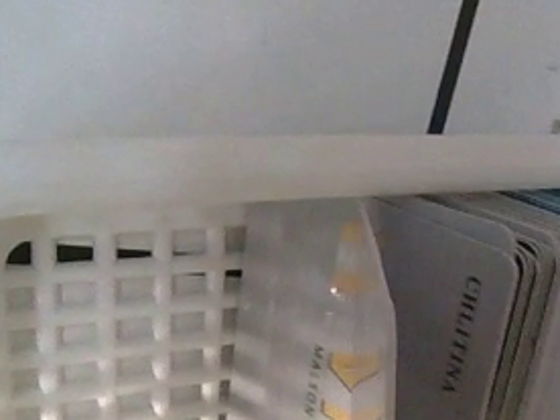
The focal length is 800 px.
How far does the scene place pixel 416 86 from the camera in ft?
0.50

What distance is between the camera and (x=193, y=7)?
0.432ft

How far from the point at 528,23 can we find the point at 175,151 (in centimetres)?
9.6

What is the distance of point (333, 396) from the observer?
4.96 inches

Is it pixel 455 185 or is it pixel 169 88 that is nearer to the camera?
pixel 455 185

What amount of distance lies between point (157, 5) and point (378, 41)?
0.132 feet

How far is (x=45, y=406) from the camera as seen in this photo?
138 millimetres

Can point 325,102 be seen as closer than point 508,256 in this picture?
No

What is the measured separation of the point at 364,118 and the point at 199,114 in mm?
32

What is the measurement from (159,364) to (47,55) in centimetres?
5.5

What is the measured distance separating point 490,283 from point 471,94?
0.223 feet

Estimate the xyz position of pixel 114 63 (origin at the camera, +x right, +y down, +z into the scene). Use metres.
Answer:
(-0.025, -0.022, 0.129)

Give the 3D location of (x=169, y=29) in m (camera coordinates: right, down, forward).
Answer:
(-0.017, -0.028, 0.131)

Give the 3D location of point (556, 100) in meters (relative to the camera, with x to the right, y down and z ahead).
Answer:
(0.059, -0.023, 0.169)

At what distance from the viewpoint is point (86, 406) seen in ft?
0.46

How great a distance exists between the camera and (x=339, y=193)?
104 millimetres

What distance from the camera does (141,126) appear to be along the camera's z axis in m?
0.13

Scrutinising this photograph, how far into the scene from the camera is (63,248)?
13.3 centimetres

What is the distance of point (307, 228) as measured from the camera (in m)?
0.13
